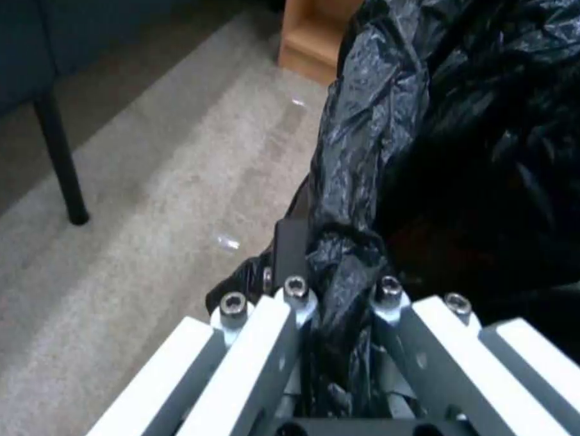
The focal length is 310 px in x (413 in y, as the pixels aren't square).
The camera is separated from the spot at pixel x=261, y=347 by 0.078m.
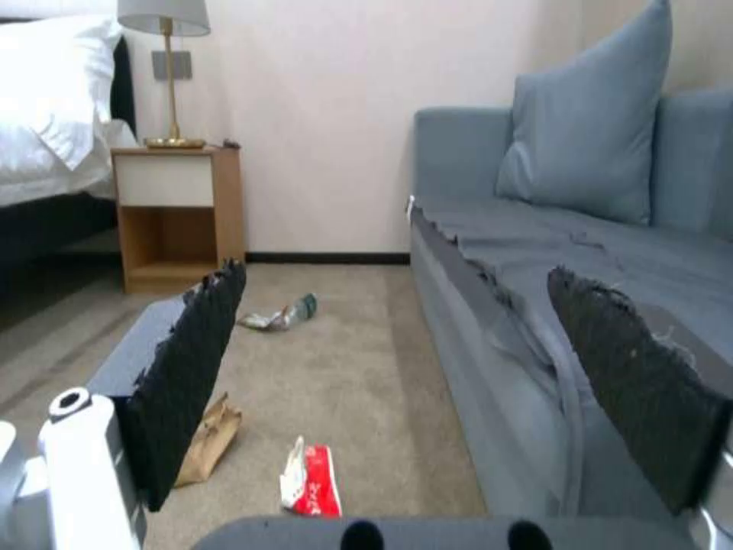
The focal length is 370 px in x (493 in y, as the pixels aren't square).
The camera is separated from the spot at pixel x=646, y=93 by 1.074m.
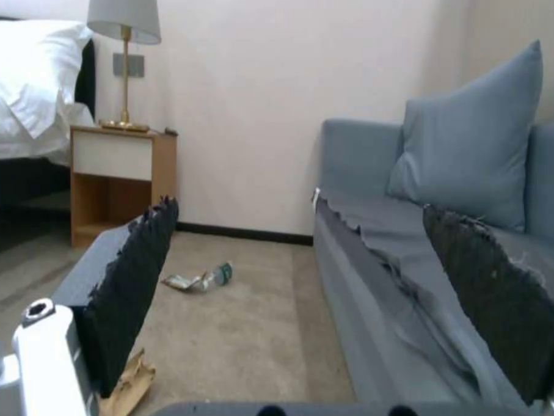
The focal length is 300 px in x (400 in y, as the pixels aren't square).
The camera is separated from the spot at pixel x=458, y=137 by 1.192m.
